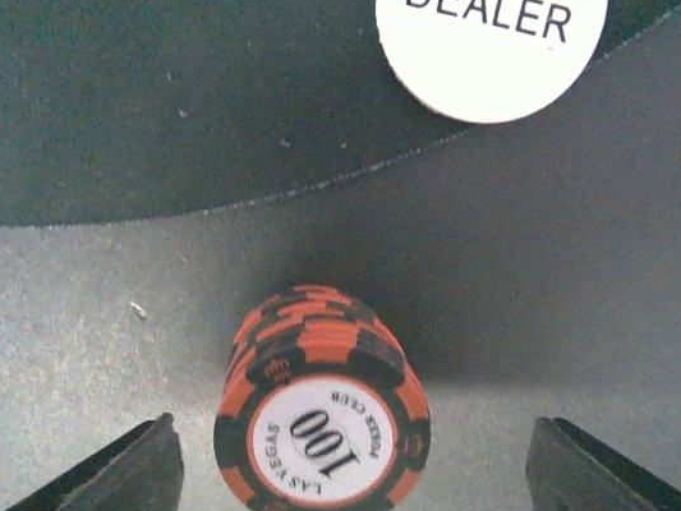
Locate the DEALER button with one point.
(x=489, y=28)
